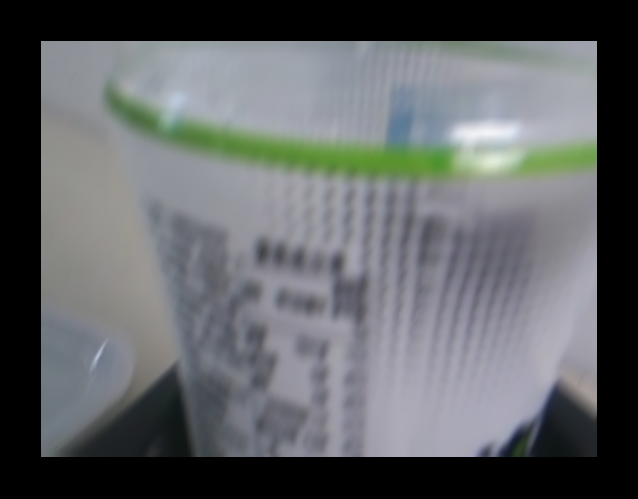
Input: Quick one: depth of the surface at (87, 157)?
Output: 418 millimetres or so.
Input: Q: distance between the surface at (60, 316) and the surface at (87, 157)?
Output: Straight line: 188 millimetres.
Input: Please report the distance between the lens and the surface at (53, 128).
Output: Around 461 millimetres.
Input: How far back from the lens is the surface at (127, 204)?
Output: Roughly 363 millimetres.
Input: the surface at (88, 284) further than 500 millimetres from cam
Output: No.
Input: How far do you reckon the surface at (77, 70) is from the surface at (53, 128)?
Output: Close to 46 millimetres.
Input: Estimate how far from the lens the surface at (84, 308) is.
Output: Somewhere near 270 millimetres.
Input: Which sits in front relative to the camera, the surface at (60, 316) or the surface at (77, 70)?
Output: The surface at (60, 316) is closer to the camera.
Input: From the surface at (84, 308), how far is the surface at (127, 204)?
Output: My estimate is 107 millimetres.
